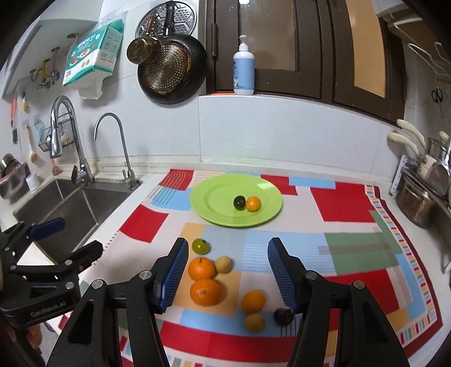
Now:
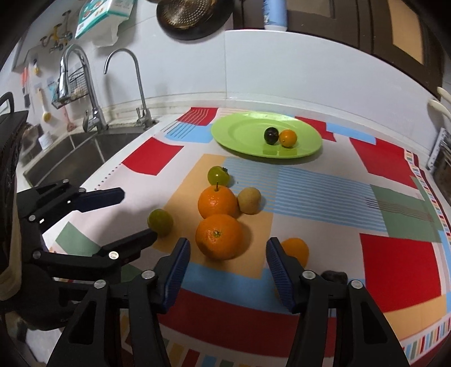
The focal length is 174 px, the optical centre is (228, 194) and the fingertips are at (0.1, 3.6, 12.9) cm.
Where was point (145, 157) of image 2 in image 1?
[138, 224]
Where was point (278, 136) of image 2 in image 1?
[245, 203]
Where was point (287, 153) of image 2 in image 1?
[252, 219]
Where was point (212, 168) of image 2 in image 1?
[195, 241]
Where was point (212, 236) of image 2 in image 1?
[201, 294]
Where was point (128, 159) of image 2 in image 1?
[124, 226]
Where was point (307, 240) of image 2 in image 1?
[267, 289]
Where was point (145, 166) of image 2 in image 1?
[139, 233]
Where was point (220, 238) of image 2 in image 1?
[206, 295]
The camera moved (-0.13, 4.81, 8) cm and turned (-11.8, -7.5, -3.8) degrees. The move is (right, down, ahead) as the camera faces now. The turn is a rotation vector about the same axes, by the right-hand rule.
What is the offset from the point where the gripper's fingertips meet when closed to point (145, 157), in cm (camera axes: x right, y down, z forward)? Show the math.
Same point in image 1: (138, 224)
Lens distortion: too large to triangulate
Depth ≈ 28.2 cm
Right of the camera ≈ -14.8 cm
Down from the camera ≈ -6.6 cm
From the fingertips = (right, down, depth) - fingertips = (-14.8, -6.6, 28.2) - (0.1, 3.6, 12.9) = (-14.9, -10.2, 15.3) cm
Would closing now pinch that exact spot? no
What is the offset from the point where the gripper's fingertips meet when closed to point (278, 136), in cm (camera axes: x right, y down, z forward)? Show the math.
Same point in image 1: (245, 203)
Lens distortion: too large to triangulate
Depth ≈ 28.5 cm
Right of the camera ≈ 8.9 cm
Down from the camera ≈ -10.2 cm
From the fingertips = (right, down, depth) - fingertips = (8.9, -10.2, 28.5) - (0.1, 3.6, 12.9) = (8.8, -13.8, 15.6) cm
Would closing now pinch that exact spot? no
